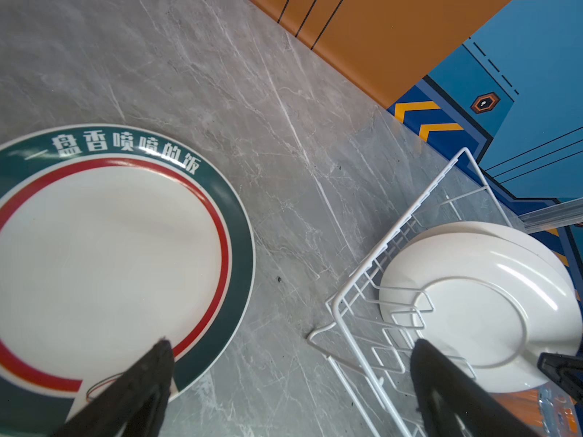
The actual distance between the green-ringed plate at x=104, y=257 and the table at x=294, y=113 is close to 0.29 metres.
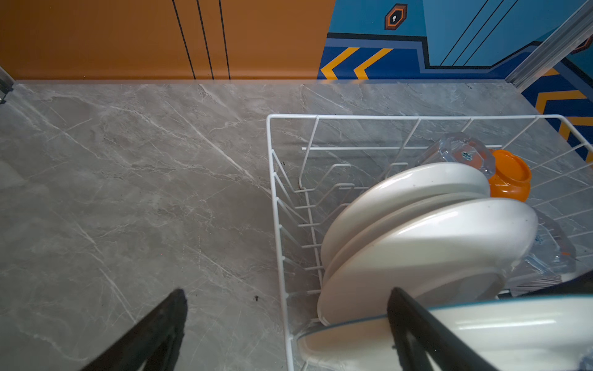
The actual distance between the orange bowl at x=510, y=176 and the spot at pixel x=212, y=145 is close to 0.44 metres.
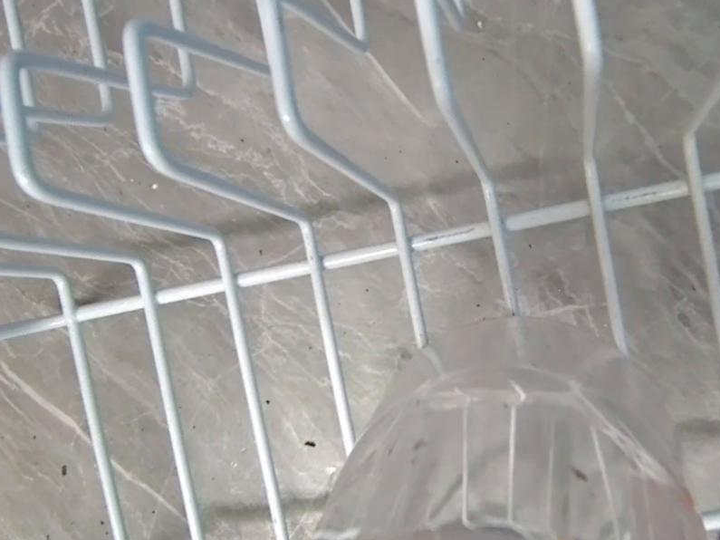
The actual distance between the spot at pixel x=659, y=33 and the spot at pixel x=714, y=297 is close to 0.07 metres.
